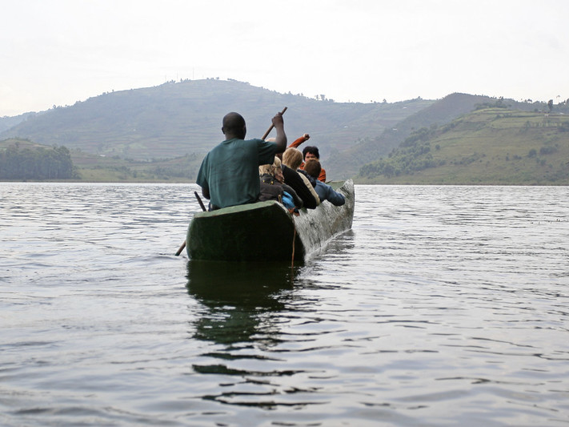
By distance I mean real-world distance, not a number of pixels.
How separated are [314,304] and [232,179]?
3008 mm

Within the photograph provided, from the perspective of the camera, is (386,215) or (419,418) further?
(386,215)

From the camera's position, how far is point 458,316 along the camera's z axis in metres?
6.02

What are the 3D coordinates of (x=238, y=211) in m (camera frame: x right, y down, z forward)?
(-0.59, -0.02, 8.65)

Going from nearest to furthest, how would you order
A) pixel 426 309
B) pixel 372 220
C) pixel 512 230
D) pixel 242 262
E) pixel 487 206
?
pixel 426 309 → pixel 242 262 → pixel 512 230 → pixel 372 220 → pixel 487 206

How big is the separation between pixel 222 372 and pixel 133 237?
1061 cm

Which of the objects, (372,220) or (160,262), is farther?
(372,220)

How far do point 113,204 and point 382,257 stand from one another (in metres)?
23.6

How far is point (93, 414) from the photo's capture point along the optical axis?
3405 millimetres

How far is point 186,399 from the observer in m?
3.65

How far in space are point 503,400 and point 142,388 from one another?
2.03 m

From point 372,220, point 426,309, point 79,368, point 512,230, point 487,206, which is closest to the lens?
point 79,368

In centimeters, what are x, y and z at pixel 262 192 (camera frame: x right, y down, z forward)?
(-34, -32, 1011)

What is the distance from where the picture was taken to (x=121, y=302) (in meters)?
6.64

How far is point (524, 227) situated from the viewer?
18.0 m

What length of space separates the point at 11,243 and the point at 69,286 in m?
5.67

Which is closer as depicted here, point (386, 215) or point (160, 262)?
point (160, 262)

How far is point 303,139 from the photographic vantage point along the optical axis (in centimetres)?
1218

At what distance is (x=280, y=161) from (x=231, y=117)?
1789mm

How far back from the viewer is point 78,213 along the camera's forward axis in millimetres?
23786

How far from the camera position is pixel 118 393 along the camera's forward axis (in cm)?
373

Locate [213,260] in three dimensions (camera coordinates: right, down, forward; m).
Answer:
(-1.02, 0.67, 9.52)

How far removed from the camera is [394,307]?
6.45 metres
